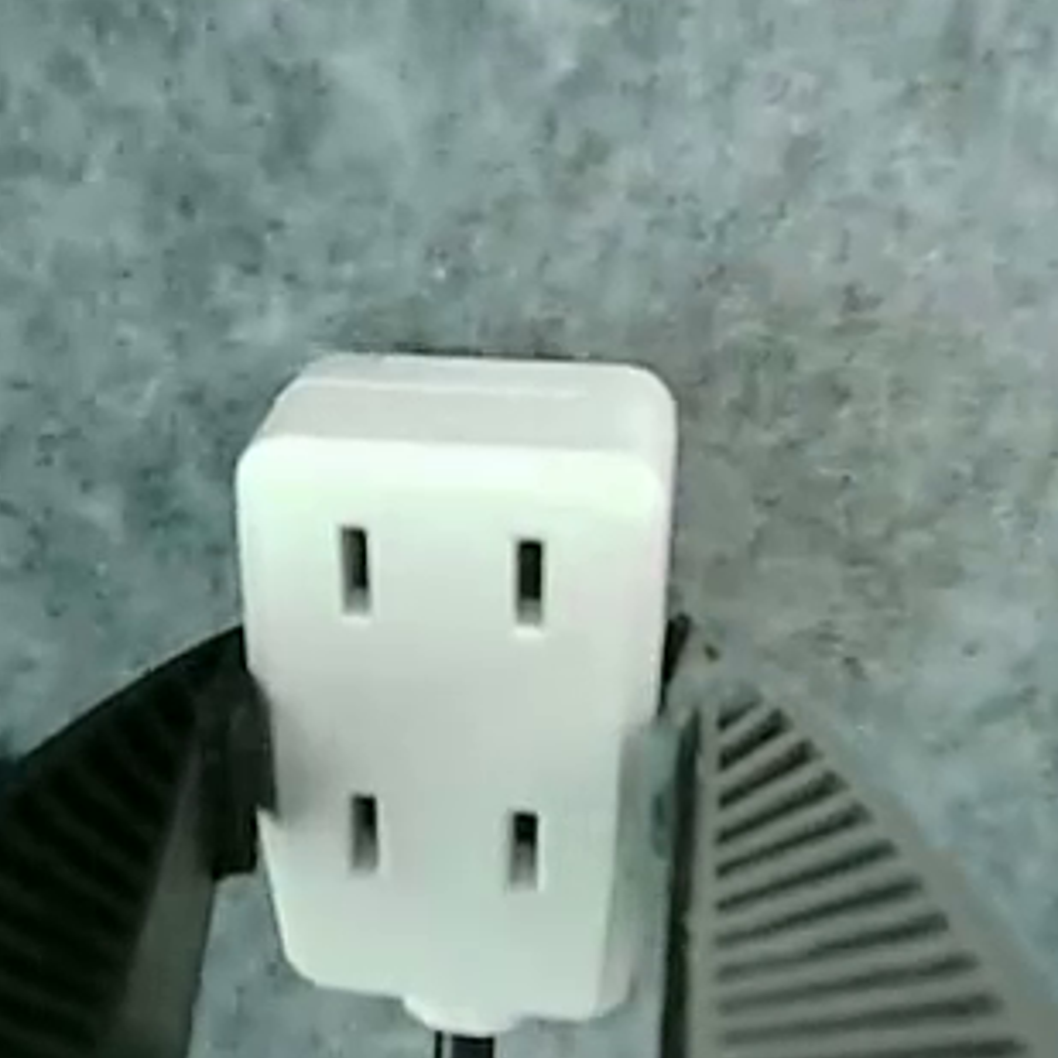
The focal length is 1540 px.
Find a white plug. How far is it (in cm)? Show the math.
Location: (457, 522)
Endpoints: (263, 687), (656, 703)
Size in the image = √((656 - 263)² + (703 - 687)²) = 393 px
Actual size ≈ 2.9 cm
Depth = focal length · actual size / size in the image = 1540 · 2.9 / 393 = 11.4 cm
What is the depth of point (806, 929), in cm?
9.1
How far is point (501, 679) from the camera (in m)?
0.112
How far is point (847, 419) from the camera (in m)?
0.120
